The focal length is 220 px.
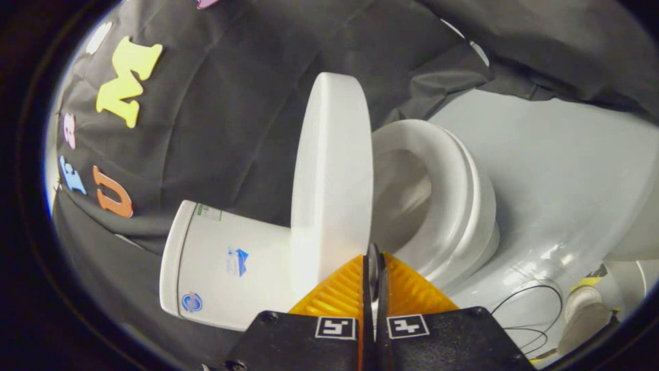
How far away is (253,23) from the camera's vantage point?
1.821 feet

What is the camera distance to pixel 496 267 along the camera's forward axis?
441 mm

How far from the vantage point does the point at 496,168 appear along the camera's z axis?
57.1cm

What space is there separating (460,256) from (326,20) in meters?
0.927

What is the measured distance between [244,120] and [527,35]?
1.081m

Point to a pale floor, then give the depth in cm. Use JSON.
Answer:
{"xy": [558, 181], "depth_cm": 36.3}

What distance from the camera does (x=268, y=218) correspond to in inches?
49.36

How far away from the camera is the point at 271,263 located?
0.501 meters

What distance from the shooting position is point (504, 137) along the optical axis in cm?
57.8

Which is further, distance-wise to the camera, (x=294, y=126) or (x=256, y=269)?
(x=294, y=126)

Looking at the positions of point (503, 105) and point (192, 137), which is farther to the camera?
point (192, 137)

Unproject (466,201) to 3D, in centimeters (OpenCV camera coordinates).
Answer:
(15.5, 2.5, 21.6)

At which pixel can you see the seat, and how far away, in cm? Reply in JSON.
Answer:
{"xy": [455, 194], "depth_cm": 23.1}

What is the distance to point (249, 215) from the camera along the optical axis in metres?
1.190

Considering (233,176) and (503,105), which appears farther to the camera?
(233,176)

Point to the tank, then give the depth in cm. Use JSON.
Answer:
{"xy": [230, 262], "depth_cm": 44.1}

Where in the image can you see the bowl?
(400, 194)

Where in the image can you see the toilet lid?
[330, 173]

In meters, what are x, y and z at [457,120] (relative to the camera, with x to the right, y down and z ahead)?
(0.555, -0.330, 0.806)

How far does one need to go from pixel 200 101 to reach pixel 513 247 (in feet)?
4.034

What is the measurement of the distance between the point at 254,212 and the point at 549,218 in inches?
51.78

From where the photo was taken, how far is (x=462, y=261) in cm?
22.7
